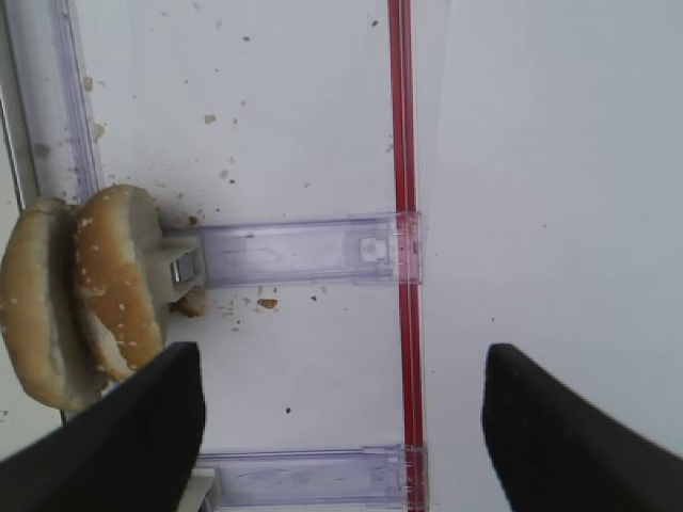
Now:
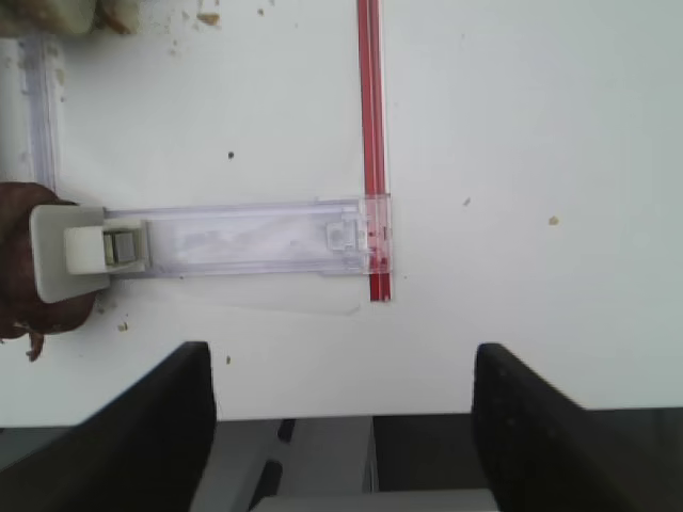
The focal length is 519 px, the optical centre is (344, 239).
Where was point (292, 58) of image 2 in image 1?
[342, 335]
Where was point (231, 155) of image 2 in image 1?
[288, 410]
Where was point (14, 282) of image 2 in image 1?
out of view
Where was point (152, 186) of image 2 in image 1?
[222, 434]
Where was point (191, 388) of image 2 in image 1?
on the gripper
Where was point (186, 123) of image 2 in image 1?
[250, 386]
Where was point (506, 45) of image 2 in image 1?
[532, 328]
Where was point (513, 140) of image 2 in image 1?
hidden
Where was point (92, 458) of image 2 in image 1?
on the gripper
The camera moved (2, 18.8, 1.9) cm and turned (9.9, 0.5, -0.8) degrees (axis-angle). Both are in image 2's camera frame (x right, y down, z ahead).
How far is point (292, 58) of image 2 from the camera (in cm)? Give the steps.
Match in image 1: (342, 335)
Lens distortion: small
Corrected for the turn = (342, 335) rotated by (-9.9, -0.5, 0.8) degrees = (335, 432)
Shift in y = 432 − 58 = 374 px
Pixels from centre = 432 − 239 = 193 px
Depth = (focal length × move down − pixels from centre × move ahead) ÷ shift = (519 × 18.8 − 193 × 1.9) ÷ 374 = (9757.2 − 366.7) ÷ 374 = 9390.5 ÷ 374 = 25.1 cm
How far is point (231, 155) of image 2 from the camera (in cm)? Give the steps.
Match in image 1: (288, 410)
Lens distortion: small
Corrected for the turn = (288, 410) rotated by (-9.9, -0.5, 0.8) degrees = (276, 516)
Shift in y = 516 − 155 = 361 px
Pixels from centre = 516 − 239 = 277 px
Depth = (focal length × move down − pixels from centre × move ahead) ÷ shift = (519 × 18.8 − 277 × 1.9) ÷ 361 = (9757.2 − 526.3) ÷ 361 = 9230.9 ÷ 361 = 25.6 cm
